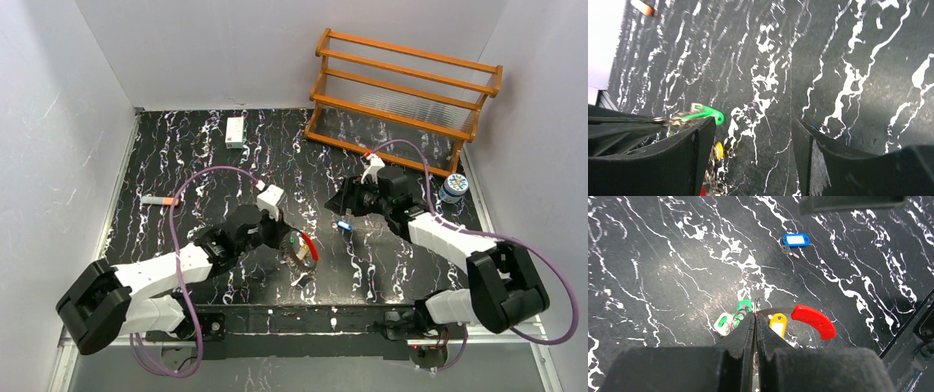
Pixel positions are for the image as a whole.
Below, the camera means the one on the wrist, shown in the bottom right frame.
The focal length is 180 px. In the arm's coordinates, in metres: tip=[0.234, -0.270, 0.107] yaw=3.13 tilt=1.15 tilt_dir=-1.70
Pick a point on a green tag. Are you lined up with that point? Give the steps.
Green tag: at (743, 305)
Where the gripper would land if lowered straight down: (738, 326)
Error right in the picture ~ 0.007 m
Error up in the picture ~ 0.027 m
Picture right, in the arm's axes = (cos(yaw), sin(yaw)) = (cos(3.13), sin(3.13)) = (-1.000, 0.012)
Picture up, in the arm's axes = (-sin(yaw), cos(yaw)) = (-0.012, -1.000)
Move = error right * picture right + error up * picture up = 0.007 * (-1.000, 0.012) + 0.027 * (-0.012, -1.000) = (-0.007, -0.027) m
New position = tip + move = (0.234, -0.270) + (-0.007, -0.027) = (0.227, -0.297) m
Distance to move = sqrt((-0.007)**2 + (-0.027)**2) = 0.028 m
Lined up (within 0.02 m)? 0.028 >= 0.02, so no
